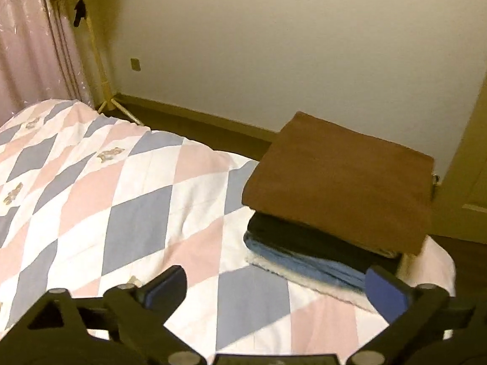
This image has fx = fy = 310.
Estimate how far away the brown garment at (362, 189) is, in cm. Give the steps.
True span ≈ 25.6 cm
Opposite edges: (264, 155), (431, 214)
Apparent span = √((431 - 264)² + (214 - 155)²) = 177 px
Distance = focal length · true span / apparent span = 310 · 25.6 / 177 = 44.8 cm
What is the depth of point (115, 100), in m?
1.982
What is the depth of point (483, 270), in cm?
120.7
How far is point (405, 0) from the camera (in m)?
1.012
